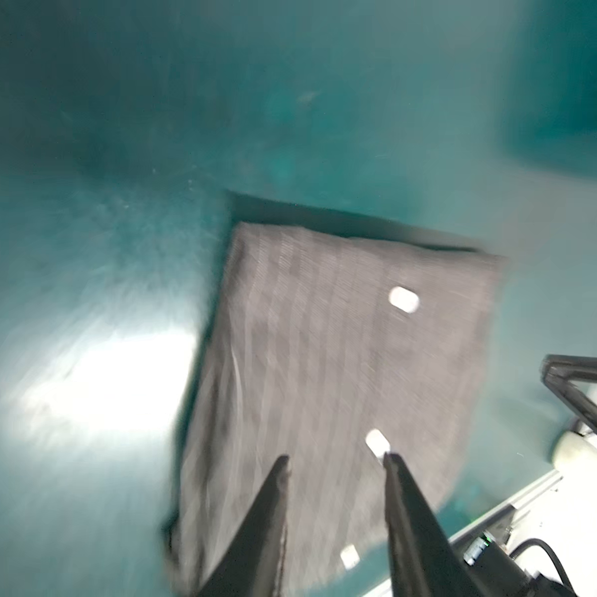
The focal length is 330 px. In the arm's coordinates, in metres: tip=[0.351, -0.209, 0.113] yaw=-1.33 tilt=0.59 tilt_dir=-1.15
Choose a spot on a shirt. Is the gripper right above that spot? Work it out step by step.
Shirt: at (331, 371)
Going straight down, the gripper lands at: (244, 357)
Gap right in the picture ≈ 0.046 m
Gap up in the picture ≈ -0.023 m
Picture right, in the arm's axes = (cos(yaw), sin(yaw)) = (cos(-1.33), sin(-1.33)) = (0.238, -0.971)
Picture up, in the arm's axes = (-sin(yaw), cos(yaw)) = (0.971, 0.238)
Move = gap right × picture right + gap up × picture up = 0.046 × (0.238, -0.971) + (-0.023) × (0.971, 0.238) = (-0.011, -0.050) m
Target = tip + move = (0.351, -0.209) + (-0.011, -0.050) = (0.340, -0.259) m
Length of the move = √((-0.011)² + (-0.050)²) = 0.051 m
Lined up (within 0.02 m)? 0.051 ≥ 0.02, so no
